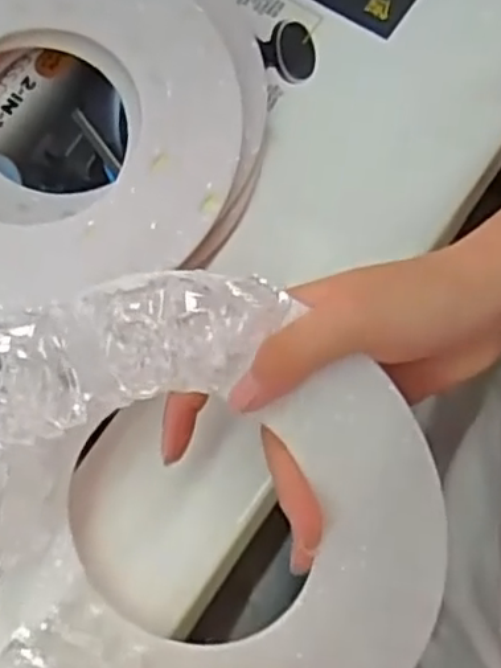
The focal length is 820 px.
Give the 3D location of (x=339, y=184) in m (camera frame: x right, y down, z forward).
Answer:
(0.045, -0.077, 0.418)

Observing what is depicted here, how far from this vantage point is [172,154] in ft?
1.23

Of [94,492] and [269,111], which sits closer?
[94,492]

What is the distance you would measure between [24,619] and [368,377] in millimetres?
172

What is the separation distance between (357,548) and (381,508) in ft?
0.06

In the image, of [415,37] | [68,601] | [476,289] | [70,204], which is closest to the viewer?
[476,289]

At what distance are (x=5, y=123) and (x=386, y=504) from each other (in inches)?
10.44

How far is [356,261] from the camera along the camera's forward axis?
415mm

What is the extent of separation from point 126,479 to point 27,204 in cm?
13.8

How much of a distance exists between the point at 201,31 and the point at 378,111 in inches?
4.13

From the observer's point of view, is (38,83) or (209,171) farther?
(38,83)

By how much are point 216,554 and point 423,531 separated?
9.8 cm

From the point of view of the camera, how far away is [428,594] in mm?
324

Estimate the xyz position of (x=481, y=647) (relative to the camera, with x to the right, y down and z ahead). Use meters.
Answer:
(0.103, 0.139, 0.403)

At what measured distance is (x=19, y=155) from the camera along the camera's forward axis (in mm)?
413

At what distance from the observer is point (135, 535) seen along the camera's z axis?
14.38 inches

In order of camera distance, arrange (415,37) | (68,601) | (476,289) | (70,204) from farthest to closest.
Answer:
(415,37) → (70,204) → (68,601) → (476,289)

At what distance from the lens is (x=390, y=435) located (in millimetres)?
318

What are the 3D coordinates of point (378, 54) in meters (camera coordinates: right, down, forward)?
(0.068, -0.148, 0.426)

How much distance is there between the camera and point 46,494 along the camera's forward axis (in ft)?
1.15

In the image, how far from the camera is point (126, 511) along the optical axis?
36.5 centimetres

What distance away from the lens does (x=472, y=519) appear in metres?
0.43

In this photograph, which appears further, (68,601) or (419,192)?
(419,192)
